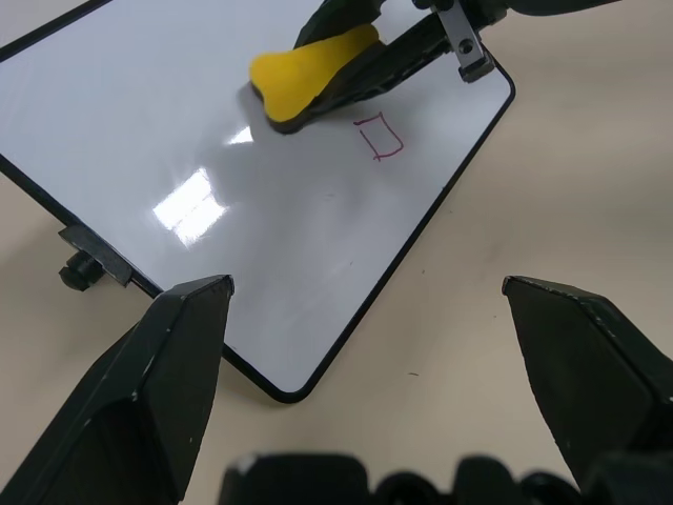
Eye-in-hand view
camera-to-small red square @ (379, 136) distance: 24 centimetres
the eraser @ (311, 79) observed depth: 19 centimetres
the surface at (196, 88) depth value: 20 centimetres
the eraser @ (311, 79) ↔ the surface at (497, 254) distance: 15 centimetres
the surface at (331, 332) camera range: 20 centimetres
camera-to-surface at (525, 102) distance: 30 centimetres
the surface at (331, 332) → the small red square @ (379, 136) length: 11 centimetres
